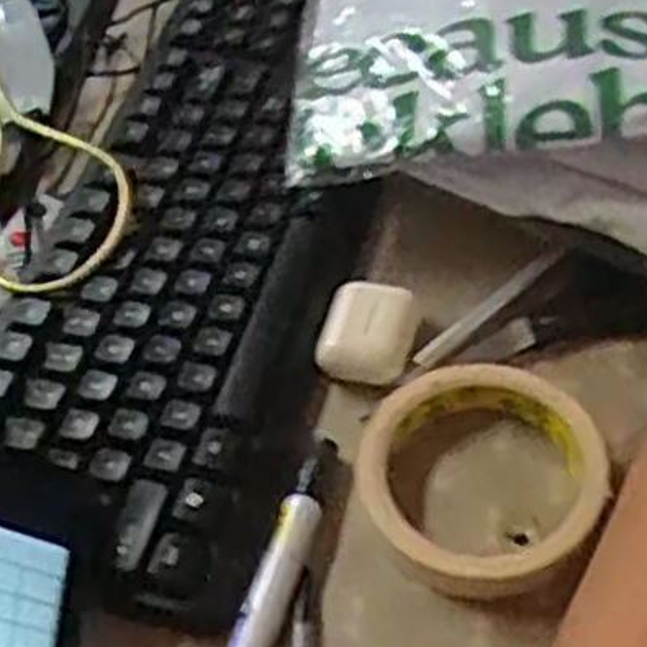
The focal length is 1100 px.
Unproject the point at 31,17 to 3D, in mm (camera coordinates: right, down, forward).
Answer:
(-163, -171, 623)

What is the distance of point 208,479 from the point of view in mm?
428

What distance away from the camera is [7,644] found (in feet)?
1.179

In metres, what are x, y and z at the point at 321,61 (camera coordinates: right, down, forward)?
(-0.001, -0.126, 0.530)

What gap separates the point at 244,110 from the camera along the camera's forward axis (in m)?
0.550

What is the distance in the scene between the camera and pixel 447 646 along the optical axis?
0.401m

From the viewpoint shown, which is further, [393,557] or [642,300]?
[642,300]

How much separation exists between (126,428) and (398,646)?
0.137 metres

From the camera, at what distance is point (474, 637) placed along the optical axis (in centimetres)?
40.1

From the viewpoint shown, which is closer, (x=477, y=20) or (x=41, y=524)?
(x=41, y=524)

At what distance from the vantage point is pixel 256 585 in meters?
0.406

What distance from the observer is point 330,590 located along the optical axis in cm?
41.6

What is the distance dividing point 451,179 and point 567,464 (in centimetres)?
13.6

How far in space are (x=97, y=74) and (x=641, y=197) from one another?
31.2 cm

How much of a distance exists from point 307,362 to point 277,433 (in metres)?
0.038

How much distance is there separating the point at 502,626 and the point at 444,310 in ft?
0.482

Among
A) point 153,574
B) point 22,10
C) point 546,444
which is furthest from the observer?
point 22,10

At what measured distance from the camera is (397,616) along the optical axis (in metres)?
0.410

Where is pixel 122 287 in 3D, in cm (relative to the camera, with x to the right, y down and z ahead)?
(-8.8, -1.6, 48.6)

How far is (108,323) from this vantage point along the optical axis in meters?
0.472

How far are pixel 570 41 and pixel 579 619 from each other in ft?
0.835

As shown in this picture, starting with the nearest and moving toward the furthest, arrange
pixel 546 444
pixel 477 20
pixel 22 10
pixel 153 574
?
pixel 153 574, pixel 546 444, pixel 477 20, pixel 22 10

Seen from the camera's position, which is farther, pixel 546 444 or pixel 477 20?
pixel 477 20
